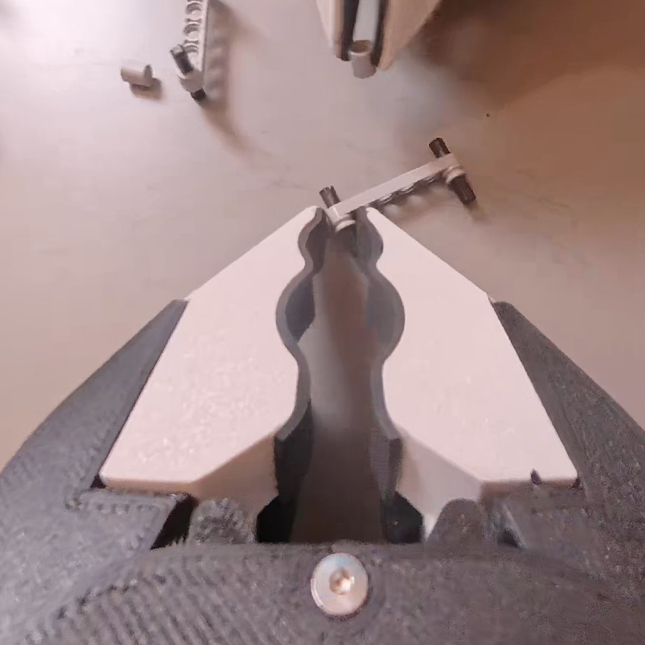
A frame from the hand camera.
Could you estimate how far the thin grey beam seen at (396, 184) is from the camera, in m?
Around 0.148 m.
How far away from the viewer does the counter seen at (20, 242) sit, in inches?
It's about 6.0 in away.
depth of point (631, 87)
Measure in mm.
The camera is 156 mm from point (631, 87).
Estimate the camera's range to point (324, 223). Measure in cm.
Maybe 13.4 cm.
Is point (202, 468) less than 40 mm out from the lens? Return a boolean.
False
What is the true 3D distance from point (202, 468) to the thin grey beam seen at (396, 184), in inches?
Close to 4.3 in.
